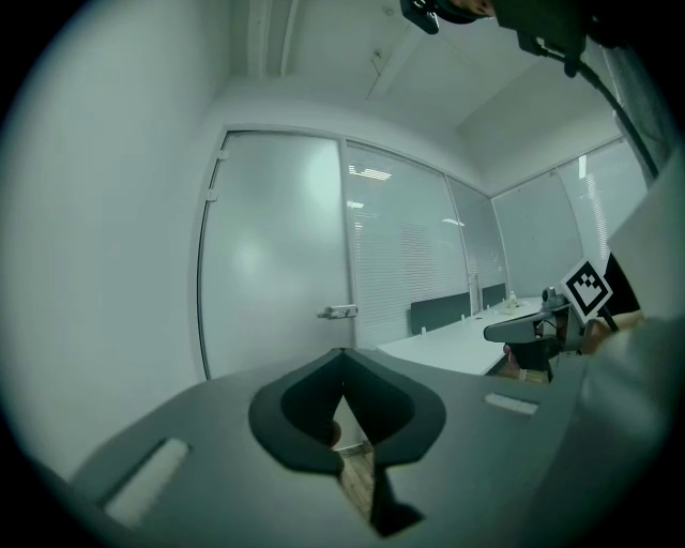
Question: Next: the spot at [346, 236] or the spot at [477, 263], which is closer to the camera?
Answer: the spot at [346, 236]

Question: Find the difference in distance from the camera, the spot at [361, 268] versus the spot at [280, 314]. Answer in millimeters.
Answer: 192 millimeters

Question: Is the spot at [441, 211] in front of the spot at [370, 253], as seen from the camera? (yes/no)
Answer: no

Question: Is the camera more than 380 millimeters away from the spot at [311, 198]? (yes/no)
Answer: yes

